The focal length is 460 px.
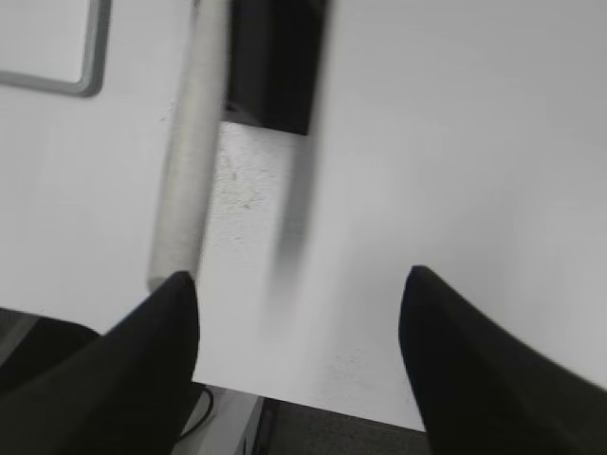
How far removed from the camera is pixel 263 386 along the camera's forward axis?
1.081ft

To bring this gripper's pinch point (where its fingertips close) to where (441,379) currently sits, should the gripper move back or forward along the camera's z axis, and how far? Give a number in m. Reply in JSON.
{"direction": "back", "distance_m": 0.027}

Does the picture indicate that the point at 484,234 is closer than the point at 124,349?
No

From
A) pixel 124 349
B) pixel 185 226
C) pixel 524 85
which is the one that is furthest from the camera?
pixel 524 85

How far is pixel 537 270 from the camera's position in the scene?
316mm

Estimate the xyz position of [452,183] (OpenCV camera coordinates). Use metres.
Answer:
(0.099, -0.018, 0.313)

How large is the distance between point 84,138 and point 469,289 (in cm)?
28.1

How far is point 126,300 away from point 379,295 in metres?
0.176

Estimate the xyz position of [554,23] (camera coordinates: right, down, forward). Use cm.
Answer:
(16.0, -12.1, 30.3)

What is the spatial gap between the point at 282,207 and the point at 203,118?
0.149 m

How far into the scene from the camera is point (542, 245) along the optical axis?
0.315 m

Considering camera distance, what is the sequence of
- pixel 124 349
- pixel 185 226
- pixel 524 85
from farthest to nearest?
pixel 524 85
pixel 185 226
pixel 124 349

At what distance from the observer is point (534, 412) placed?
63 millimetres

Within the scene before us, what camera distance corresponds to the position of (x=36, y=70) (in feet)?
1.018

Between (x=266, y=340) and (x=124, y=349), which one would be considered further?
(x=266, y=340)

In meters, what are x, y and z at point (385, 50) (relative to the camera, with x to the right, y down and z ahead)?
(0.053, -0.105, 0.308)

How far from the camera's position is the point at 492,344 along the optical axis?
3.27 inches

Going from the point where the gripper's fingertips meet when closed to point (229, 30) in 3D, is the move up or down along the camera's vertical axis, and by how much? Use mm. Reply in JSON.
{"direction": "up", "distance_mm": 96}

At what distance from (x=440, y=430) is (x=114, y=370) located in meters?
0.065

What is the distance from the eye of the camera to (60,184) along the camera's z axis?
0.320m

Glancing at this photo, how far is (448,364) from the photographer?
91 millimetres

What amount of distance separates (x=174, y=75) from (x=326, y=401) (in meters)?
0.248

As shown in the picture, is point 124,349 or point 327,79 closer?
point 124,349

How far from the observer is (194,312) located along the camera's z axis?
4.58 inches

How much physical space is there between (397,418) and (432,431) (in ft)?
0.823

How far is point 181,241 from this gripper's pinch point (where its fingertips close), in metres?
0.068

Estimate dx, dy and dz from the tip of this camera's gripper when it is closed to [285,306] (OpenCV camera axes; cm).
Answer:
(-1.2, 4.2, 20.3)
